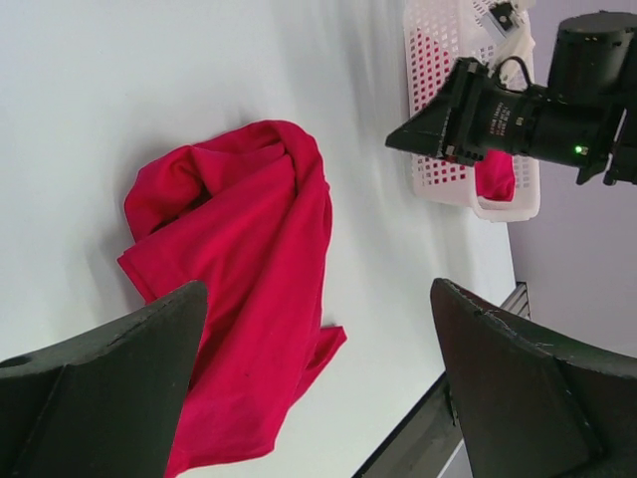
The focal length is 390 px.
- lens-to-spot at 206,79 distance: 13.1 inches.
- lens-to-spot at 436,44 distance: 19.9 inches.
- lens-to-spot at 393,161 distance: 20.8 inches.
